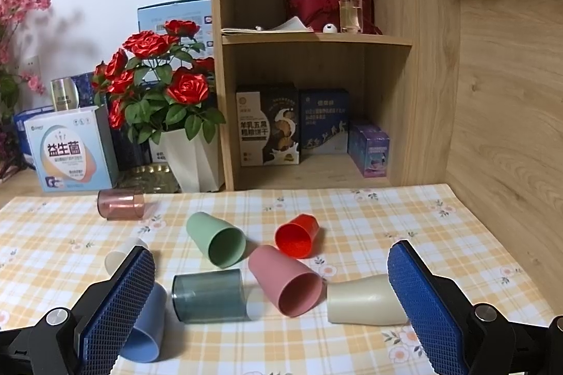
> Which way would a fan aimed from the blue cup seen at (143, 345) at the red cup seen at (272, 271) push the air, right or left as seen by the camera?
right
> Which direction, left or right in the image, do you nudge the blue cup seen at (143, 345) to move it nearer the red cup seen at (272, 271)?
right
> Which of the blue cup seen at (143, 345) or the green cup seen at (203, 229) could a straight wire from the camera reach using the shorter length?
the blue cup
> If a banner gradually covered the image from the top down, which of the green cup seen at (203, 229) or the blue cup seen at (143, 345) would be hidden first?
the green cup
